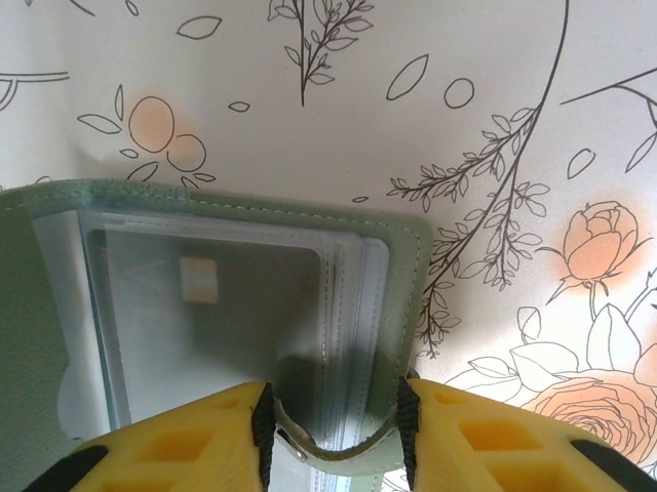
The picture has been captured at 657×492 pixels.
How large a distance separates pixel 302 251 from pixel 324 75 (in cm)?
4.0

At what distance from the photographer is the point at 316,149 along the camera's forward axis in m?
0.09

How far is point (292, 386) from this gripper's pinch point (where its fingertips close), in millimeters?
21

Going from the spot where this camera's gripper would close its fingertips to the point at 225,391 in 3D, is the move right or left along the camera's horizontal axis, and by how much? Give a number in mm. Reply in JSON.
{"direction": "left", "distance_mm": 23}

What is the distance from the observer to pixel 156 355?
109 millimetres

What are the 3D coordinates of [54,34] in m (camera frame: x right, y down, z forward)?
(-0.061, -0.047, 0.088)

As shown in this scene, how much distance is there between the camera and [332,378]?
4.26 inches

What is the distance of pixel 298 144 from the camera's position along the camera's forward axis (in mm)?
91

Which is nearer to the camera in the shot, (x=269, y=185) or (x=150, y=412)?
(x=269, y=185)

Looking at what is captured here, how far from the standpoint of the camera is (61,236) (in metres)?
0.09

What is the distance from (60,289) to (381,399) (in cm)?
8.6

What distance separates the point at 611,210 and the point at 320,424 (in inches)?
3.60

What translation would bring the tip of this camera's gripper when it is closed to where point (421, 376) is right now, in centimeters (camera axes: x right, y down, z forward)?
(2.4, 0.0, 1.7)

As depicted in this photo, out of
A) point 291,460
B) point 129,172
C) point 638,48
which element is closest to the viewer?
point 638,48

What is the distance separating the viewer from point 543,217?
9.1 cm

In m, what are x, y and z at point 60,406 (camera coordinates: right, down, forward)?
(-0.068, 0.040, 0.099)

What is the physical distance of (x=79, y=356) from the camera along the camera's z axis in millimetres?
104

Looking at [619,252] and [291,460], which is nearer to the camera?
[619,252]

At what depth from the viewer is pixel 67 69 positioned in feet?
0.30

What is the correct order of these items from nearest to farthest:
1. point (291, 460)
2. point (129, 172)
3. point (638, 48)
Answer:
point (638, 48) < point (129, 172) < point (291, 460)

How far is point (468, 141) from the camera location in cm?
8.7

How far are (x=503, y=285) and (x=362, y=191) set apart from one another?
0.137 ft

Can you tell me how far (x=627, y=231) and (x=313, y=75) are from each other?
0.08 meters

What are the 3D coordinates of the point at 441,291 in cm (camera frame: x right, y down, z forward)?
(2.8, 1.2, 10.0)

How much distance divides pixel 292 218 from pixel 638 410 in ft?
0.35

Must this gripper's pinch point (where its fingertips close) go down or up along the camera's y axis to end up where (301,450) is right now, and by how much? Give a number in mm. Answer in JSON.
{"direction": "down", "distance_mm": 18}

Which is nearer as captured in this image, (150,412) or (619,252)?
(619,252)
